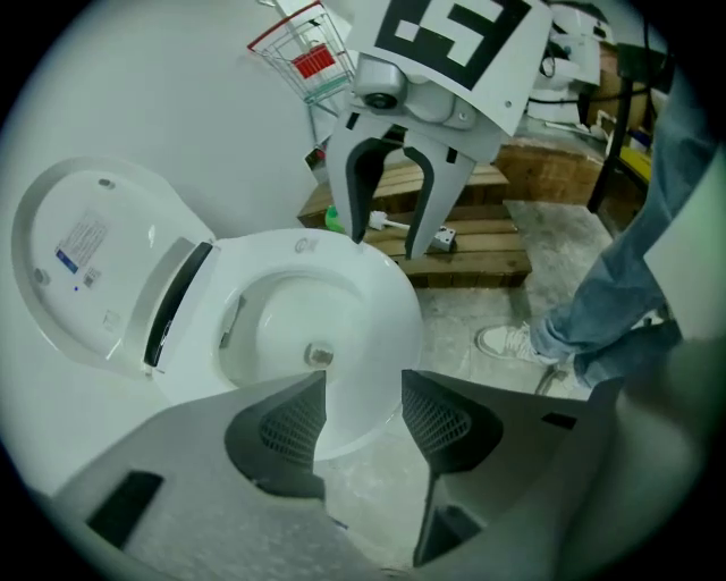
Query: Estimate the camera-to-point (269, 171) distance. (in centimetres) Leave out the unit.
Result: 66.2
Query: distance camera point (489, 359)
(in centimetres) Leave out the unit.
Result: 44.7
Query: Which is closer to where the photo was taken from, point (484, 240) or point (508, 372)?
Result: point (508, 372)
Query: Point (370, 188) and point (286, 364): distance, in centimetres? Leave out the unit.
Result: 46.0
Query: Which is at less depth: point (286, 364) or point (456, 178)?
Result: point (456, 178)
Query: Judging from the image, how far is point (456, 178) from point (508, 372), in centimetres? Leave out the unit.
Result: 59.7
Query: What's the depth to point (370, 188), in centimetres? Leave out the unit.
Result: 15.0
